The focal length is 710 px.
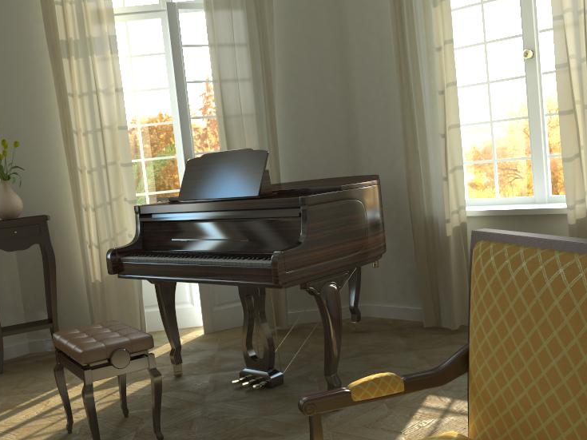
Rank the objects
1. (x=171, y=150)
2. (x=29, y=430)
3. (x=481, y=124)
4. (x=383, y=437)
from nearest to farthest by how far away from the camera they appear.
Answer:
(x=383, y=437)
(x=29, y=430)
(x=481, y=124)
(x=171, y=150)

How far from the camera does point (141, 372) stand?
4.88 metres

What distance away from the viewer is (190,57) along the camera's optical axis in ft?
18.9

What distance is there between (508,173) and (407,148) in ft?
2.56

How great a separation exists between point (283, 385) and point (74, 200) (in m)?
2.39

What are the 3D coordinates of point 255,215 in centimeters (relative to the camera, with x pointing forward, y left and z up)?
(380, 20, 3)

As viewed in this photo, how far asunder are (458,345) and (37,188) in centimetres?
349

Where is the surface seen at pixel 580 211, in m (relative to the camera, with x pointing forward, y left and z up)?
(4.43, -1.80, 0.06)

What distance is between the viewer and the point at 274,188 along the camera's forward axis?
4.45 metres

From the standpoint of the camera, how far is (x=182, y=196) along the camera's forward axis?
14.2ft

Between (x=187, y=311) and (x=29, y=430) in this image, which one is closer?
(x=29, y=430)

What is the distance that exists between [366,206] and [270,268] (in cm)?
74

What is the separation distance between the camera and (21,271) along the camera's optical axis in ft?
18.9

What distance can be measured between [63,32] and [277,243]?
287 cm

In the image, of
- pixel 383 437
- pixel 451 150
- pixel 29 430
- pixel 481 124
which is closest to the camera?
pixel 383 437

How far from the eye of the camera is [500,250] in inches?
72.7

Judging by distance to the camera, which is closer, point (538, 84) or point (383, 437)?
point (383, 437)

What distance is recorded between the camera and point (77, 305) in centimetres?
580

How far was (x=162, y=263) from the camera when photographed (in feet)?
13.4

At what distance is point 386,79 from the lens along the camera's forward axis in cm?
546

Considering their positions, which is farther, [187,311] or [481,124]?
[187,311]

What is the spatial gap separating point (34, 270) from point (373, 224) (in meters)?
3.14

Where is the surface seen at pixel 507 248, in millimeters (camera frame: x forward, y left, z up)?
(1822, -552, -74)
